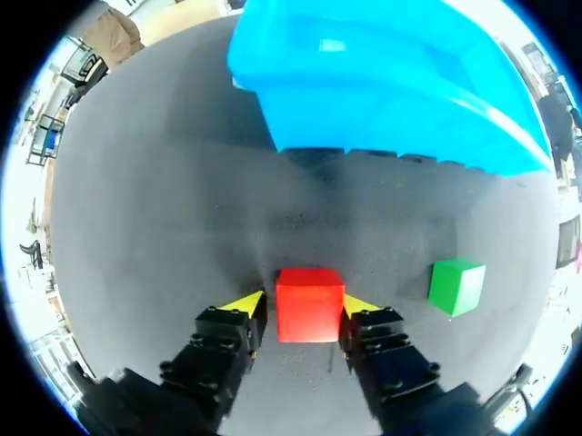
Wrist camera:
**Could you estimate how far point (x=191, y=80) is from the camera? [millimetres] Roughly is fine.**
Approximately 101 mm.

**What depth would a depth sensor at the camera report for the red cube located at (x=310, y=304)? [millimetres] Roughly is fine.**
Approximately 80 mm.

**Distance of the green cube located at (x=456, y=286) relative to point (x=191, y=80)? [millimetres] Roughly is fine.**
Approximately 232 mm.

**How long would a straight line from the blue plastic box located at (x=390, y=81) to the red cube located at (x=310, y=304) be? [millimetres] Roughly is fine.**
Approximately 88 mm.

